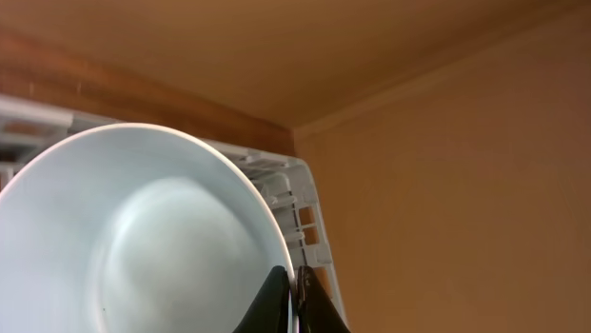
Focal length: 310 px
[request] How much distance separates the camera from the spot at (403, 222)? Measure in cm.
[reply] 57.8
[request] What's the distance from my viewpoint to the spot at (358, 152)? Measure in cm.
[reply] 62.7
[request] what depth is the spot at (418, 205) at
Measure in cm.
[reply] 56.7
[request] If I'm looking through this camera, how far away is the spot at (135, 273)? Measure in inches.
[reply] 5.5
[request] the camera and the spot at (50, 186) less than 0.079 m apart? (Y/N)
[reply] N.
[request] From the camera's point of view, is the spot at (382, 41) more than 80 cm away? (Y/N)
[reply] N.
